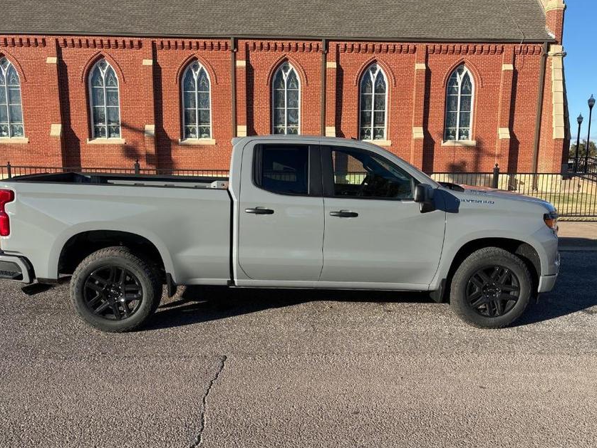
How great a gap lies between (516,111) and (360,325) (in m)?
19.4

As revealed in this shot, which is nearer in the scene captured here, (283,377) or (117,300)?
(283,377)

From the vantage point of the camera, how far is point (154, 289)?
464cm

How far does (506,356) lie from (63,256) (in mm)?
4325

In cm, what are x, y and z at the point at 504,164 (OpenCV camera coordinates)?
(905, -259, 2097)

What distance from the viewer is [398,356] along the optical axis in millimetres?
4196

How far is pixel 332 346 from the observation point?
4406mm

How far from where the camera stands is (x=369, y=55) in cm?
2047

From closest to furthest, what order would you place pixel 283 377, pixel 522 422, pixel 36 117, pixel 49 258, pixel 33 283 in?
pixel 522 422 → pixel 283 377 → pixel 49 258 → pixel 33 283 → pixel 36 117

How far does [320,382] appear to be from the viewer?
3.67 meters

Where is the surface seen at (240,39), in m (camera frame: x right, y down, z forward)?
(-2.43, -7.70, 19.94)

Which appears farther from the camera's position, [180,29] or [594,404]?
[180,29]

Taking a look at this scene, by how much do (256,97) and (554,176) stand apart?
1250 cm

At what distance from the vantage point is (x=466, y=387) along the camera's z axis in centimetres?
362

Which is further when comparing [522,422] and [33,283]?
[33,283]

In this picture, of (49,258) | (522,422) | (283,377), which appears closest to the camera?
(522,422)

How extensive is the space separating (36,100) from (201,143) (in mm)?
7009

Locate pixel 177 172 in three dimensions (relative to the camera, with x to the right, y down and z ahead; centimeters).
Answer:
(-490, -210, 1923)

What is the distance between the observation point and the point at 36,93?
1976 centimetres

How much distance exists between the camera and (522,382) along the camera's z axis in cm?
373

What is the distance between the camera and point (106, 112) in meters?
20.3

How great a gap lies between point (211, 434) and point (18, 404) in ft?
4.69

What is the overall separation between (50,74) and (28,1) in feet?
13.7
